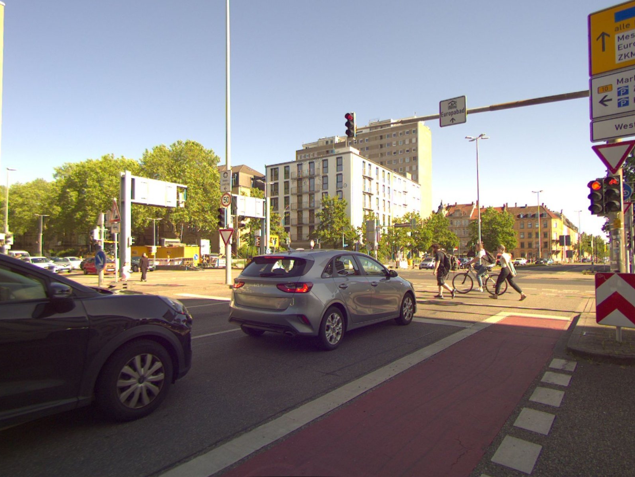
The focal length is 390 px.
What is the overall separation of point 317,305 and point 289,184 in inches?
2675

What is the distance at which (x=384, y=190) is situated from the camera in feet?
258

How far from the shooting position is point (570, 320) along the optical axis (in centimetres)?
831

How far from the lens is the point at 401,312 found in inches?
307

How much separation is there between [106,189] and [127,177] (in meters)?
54.1

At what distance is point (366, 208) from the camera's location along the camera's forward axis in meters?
71.2

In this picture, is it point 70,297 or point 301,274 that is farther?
point 301,274

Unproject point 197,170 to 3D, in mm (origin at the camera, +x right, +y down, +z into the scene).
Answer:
(-19342, -10508, 62231)

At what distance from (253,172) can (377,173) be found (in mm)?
24405

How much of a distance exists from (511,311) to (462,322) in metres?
2.25

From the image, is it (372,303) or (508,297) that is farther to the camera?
(508,297)

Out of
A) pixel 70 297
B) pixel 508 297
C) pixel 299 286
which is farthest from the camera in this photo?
pixel 508 297

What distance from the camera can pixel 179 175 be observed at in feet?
206

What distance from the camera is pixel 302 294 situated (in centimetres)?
544

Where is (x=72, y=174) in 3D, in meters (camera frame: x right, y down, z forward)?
(-48.38, -12.13, 74.87)

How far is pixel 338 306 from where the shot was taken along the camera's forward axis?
608 cm

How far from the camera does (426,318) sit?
838 cm

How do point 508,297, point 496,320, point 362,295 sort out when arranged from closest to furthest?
point 362,295 → point 496,320 → point 508,297

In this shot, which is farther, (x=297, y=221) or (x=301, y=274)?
(x=297, y=221)

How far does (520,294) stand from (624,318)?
6573 mm

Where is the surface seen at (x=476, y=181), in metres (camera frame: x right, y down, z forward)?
(17.53, -6.00, 44.35)

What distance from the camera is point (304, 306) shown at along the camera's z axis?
5430mm

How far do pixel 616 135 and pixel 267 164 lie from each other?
222 feet
